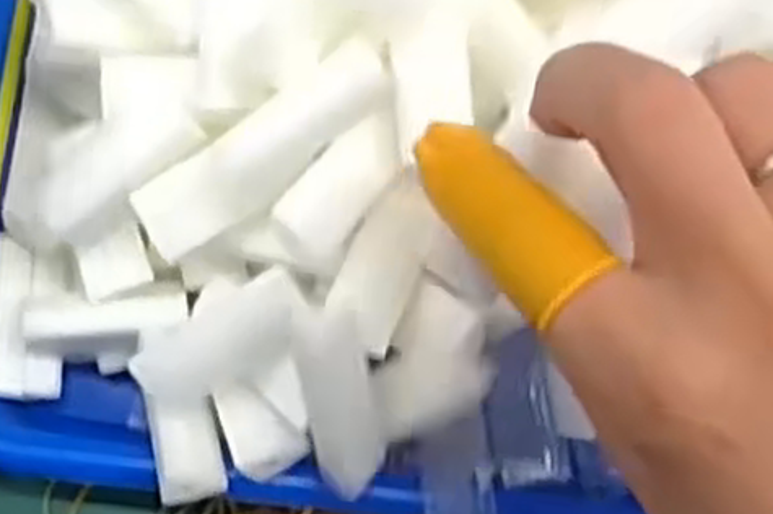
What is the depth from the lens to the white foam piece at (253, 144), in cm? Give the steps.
Opposite edges: (149, 238), (386, 69)
Real size across the view ≈ 7.1 cm
Size in pixels = sqrt((386 - 149)^2 + (238 - 69)^2) = 291 px
Focal length ≈ 1230 px
Distance = focal length * real size / size in pixels = 1230 * 7.1 / 291 = 30.0 cm
